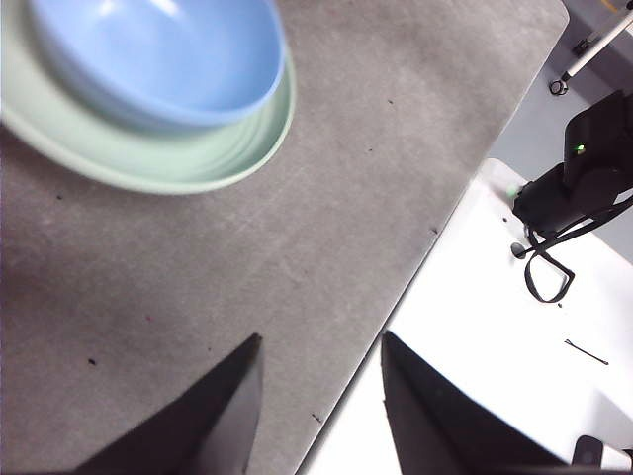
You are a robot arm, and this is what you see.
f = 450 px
Operator: State the lateral offset of the bowl @ 159,54 with respect to the gripper tips.
Robot: 123mm to the left.
Operator: For alignment with the plate @ 149,159, is a rightward move of the end effector required? Return a boolean.
Robot: False
Operator: What depth would a depth sensor at the camera report for the bowl @ 159,54?
Robot: 337mm.
Operator: Vertically, in the gripper's view, how far is the bowl @ 159,54 from the jaws' center line?
Robot: 81mm up.
Operator: Along the direction of approach, how far does the plate @ 149,159 lie ahead of the tips?
Robot: 218mm.
